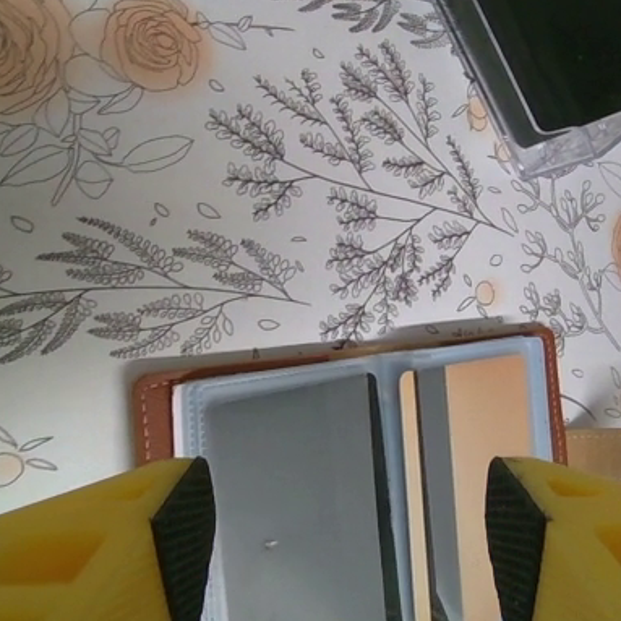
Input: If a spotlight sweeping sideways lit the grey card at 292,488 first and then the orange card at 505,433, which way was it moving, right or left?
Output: right
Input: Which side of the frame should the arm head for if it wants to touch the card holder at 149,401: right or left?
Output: left
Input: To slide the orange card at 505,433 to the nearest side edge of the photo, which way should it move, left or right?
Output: right
